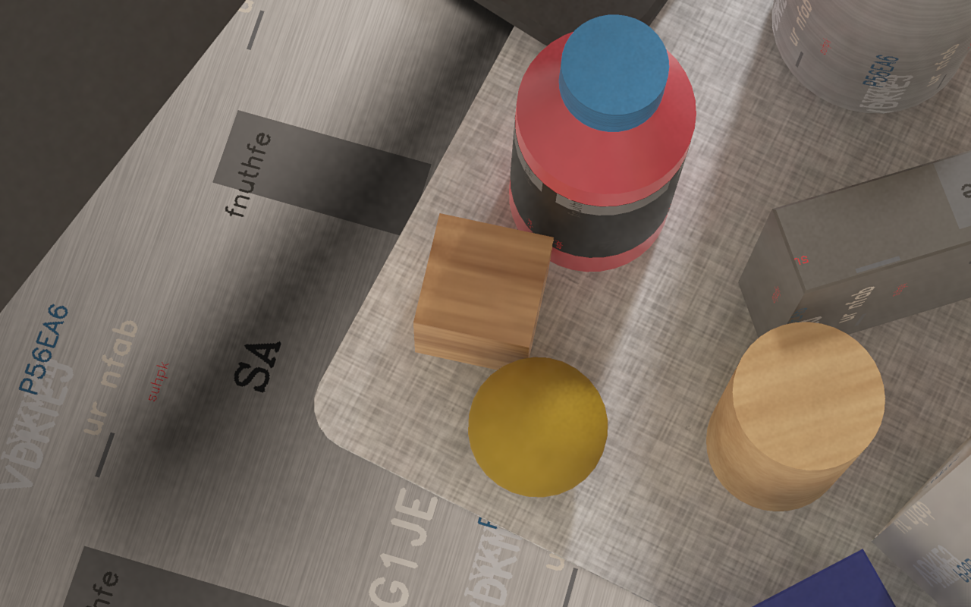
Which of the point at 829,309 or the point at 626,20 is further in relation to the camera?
the point at 829,309

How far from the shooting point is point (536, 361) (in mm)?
609

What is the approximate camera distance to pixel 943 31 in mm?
605

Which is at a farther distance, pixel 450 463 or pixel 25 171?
pixel 450 463

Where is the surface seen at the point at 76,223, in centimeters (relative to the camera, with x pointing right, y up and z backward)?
(-13.3, 2.6, -65.7)

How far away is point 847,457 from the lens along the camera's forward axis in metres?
0.574

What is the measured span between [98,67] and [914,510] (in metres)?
0.258

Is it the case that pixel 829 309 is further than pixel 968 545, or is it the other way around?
pixel 829 309

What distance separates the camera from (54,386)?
0.641m

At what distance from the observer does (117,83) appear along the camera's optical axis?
0.520 m

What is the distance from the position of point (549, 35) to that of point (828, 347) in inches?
6.03

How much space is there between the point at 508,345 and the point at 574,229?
0.041m

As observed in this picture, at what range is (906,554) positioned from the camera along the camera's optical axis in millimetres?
611

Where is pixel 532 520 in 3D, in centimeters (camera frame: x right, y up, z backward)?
(1.5, -6.8, -63.0)

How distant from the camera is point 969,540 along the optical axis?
0.558 m

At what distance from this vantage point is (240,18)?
0.679 meters

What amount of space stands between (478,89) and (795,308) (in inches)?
5.67
